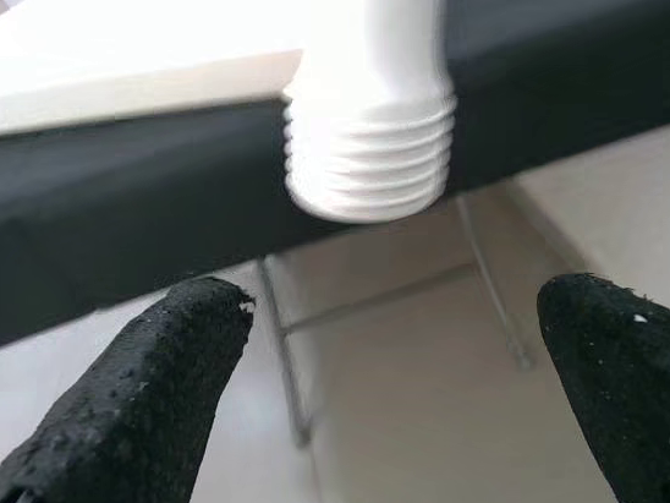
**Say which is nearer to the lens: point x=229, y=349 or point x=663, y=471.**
Point x=663, y=471

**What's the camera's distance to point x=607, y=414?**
0.077 m

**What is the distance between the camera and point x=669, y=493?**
0.062 m

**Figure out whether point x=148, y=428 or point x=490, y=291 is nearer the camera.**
Point x=148, y=428

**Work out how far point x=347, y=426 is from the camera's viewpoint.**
0.839 m

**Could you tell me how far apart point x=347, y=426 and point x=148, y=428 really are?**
0.824 m

